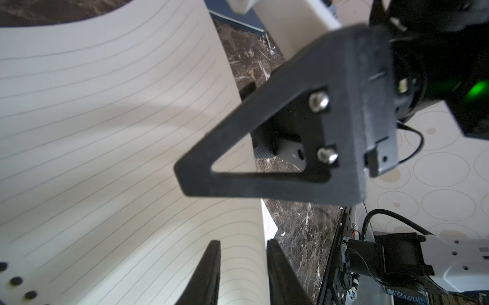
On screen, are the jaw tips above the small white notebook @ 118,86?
no

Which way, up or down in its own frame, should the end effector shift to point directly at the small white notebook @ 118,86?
up

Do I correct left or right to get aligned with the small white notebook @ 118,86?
left

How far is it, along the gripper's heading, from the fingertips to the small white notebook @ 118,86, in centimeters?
roughly 7.7 cm

